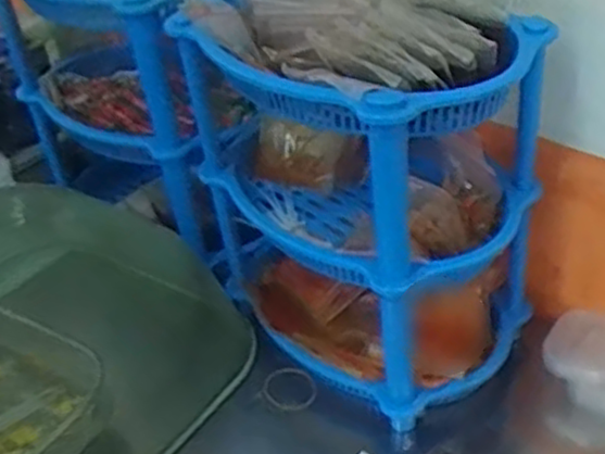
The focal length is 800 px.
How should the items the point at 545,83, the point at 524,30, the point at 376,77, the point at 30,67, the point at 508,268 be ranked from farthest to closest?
the point at 30,67
the point at 508,268
the point at 545,83
the point at 524,30
the point at 376,77

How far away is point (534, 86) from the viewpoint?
1.909ft

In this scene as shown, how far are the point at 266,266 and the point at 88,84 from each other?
0.292 meters

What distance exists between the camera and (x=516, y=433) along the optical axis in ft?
2.564

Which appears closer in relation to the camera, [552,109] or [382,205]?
[382,205]

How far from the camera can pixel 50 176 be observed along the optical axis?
98.9 centimetres

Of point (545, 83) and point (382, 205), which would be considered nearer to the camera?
point (382, 205)

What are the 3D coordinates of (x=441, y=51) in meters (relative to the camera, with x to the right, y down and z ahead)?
(0.090, -0.114, 0.512)

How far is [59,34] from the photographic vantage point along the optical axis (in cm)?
90.1

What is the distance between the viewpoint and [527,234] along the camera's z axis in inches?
27.37

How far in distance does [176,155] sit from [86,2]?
0.516 ft

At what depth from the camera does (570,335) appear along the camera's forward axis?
0.680 m

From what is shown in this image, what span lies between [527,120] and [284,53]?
19.1 centimetres

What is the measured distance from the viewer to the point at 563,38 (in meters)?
0.583

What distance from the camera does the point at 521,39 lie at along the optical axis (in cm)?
55.4

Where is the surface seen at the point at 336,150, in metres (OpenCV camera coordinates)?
(0.031, -0.069, 0.720)

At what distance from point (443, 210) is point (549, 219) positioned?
0.121 metres

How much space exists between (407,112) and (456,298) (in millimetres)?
254

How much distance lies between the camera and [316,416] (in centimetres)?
72.7

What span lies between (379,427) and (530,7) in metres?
0.395

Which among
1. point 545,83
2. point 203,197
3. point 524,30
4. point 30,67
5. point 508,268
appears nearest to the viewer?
point 524,30

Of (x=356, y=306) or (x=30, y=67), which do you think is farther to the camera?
(x=30, y=67)

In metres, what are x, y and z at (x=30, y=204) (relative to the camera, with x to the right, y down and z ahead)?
(-0.286, -0.023, 0.871)
